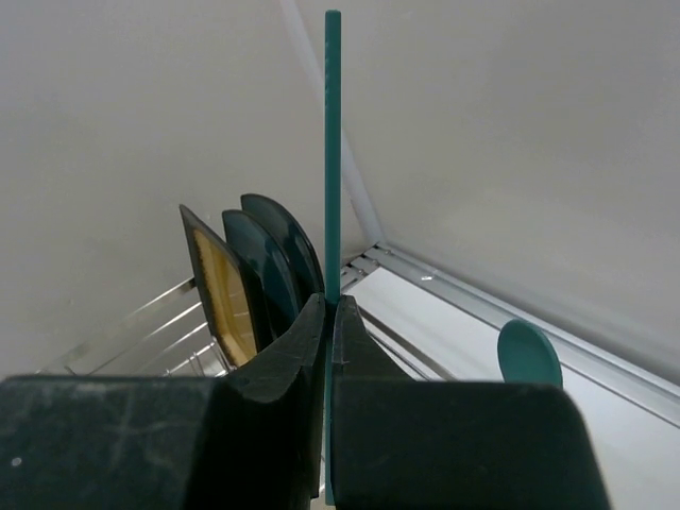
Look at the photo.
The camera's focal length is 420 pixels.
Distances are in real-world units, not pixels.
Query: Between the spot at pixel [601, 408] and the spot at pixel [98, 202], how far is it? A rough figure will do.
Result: 23 in
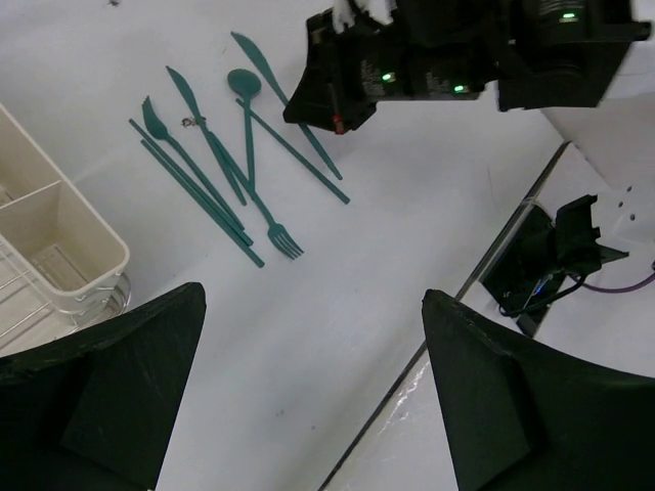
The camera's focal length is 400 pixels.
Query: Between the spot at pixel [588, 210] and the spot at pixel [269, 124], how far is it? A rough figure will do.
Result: 16 in
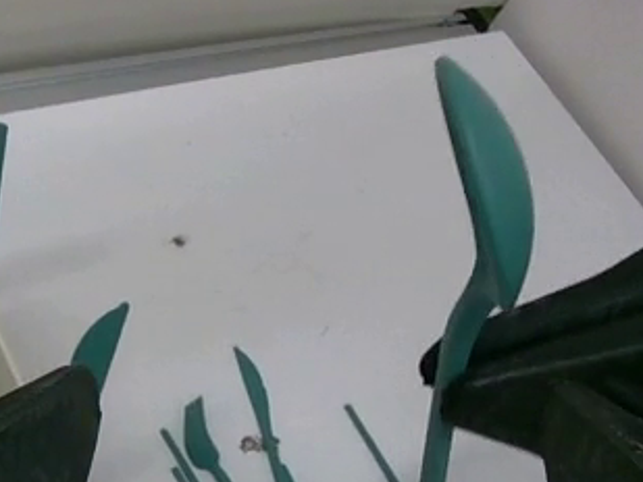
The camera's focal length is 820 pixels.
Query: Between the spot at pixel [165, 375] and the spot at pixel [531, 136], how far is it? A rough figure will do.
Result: 20 in
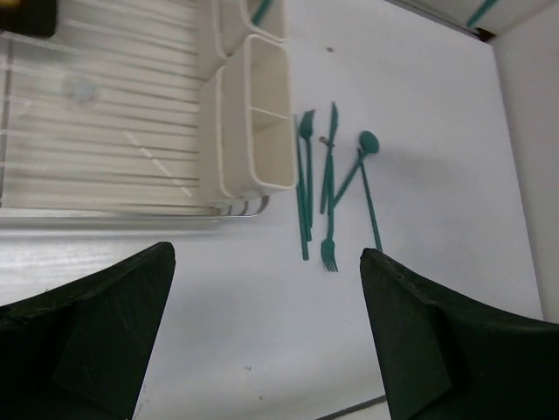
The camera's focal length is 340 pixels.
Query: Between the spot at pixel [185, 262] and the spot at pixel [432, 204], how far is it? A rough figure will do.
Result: 18 in
